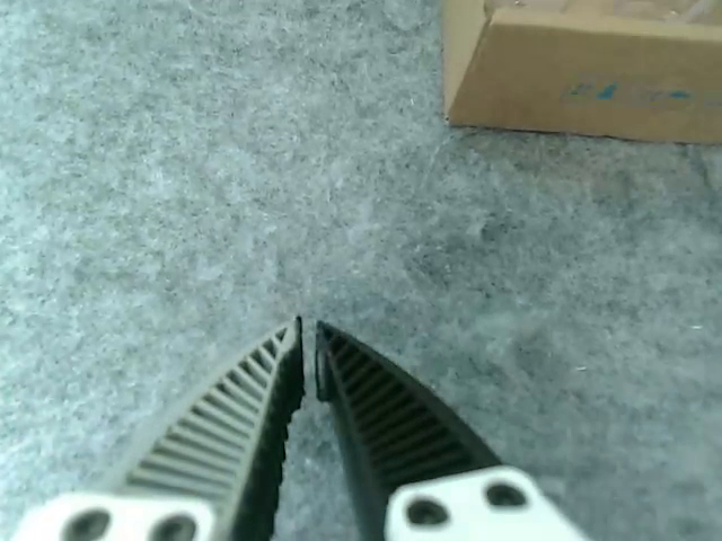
Can you tell how far pixel <398, 327> is from the camera? [mm]
roughly 182 mm
How far away does pixel <246, 32> sit from the point where this was shot? [mm]
roughly 215 mm
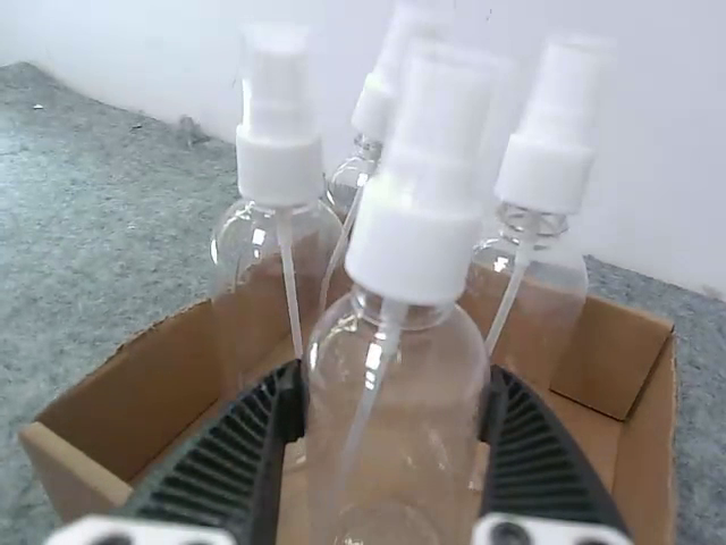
Can you tell how far pixel <514, 386> is from the camera? [mm]
roughly 115 mm
How far away does pixel <30, 19> sit from the point where this was shot? [mm]
roughly 507 mm
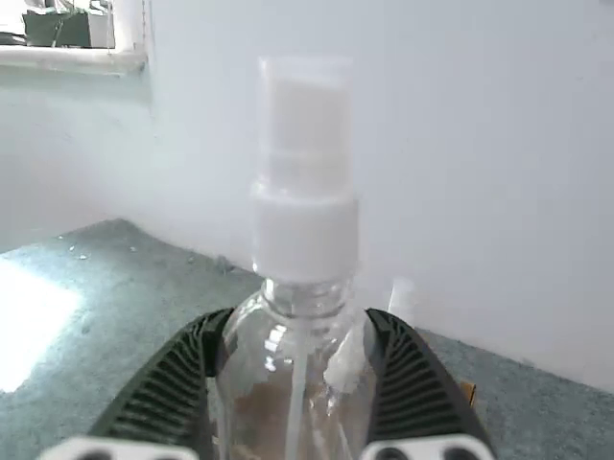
Can you tell how far pixel <579, 62> is from the camera? [mm]
roughly 351 mm
How far away does pixel <187, 150> sit from the point where this was shot? [mm]
roughly 594 mm
